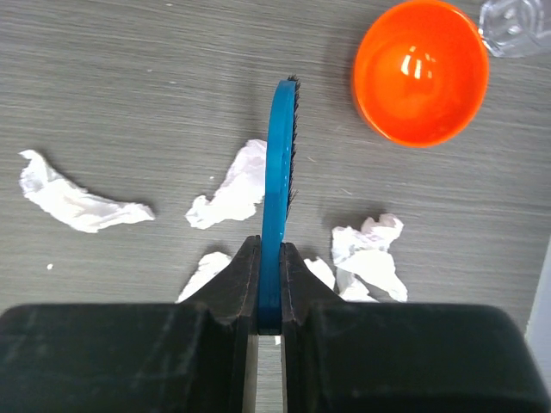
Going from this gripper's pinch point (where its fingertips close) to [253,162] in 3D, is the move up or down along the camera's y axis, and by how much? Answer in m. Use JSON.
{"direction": "up", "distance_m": 0.057}

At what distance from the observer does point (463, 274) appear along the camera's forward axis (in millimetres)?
361

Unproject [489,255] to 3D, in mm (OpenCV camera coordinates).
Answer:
(230, 53, 361)

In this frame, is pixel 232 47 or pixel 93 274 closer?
pixel 232 47

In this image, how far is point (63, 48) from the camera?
28.2cm

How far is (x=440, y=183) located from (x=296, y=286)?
299 mm

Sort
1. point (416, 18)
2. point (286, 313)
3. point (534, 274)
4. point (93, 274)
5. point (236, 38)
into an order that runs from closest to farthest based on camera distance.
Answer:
point (286, 313) → point (416, 18) → point (236, 38) → point (93, 274) → point (534, 274)

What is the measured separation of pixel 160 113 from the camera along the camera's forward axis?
29.9cm

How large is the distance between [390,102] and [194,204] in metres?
0.201

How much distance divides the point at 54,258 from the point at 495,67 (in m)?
0.460

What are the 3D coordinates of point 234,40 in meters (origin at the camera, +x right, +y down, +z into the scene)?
(-0.037, -0.146, 0.296)

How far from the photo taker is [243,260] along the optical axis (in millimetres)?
115

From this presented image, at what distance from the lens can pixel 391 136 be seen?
0.880 feet

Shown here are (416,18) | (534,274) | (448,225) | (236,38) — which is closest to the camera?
(416,18)

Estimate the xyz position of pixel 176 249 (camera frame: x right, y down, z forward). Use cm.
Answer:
(-9.6, 4.1, 32.2)

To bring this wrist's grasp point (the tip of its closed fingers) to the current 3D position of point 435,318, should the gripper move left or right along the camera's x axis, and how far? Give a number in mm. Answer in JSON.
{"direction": "right", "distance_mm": 19}

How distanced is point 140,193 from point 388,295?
0.264 meters

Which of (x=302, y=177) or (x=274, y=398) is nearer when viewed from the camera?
(x=302, y=177)

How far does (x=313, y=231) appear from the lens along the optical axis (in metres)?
0.333

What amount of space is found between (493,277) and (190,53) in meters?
0.385

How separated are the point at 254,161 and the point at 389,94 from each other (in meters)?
0.135

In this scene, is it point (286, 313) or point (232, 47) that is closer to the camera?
point (286, 313)

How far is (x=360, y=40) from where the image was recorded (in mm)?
307

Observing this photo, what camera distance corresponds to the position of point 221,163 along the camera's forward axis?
31.3 centimetres

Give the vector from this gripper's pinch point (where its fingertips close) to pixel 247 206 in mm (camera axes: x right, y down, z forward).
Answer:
(-25, -18, 168)

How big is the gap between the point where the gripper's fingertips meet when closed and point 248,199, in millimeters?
169

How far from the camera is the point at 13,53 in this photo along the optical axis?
0.279 m
